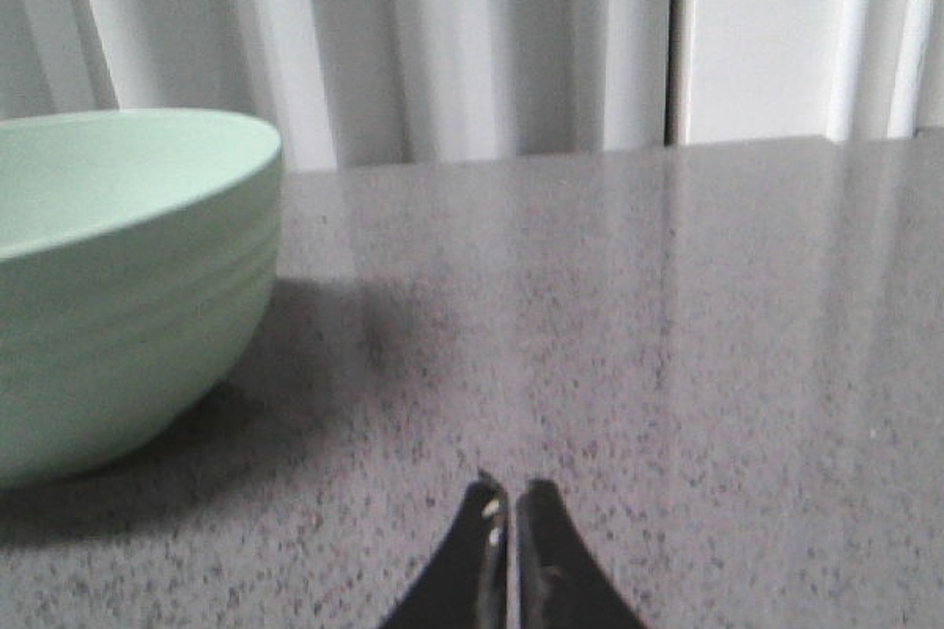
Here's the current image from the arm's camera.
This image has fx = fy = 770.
The horizontal offset in the image from the tool tip to the green bowl at 131,342 is 10.7 centimetres to the left.
In the gripper's forward direction, the gap from the tips to the green bowl at 131,342 measures 10.9 centimetres.
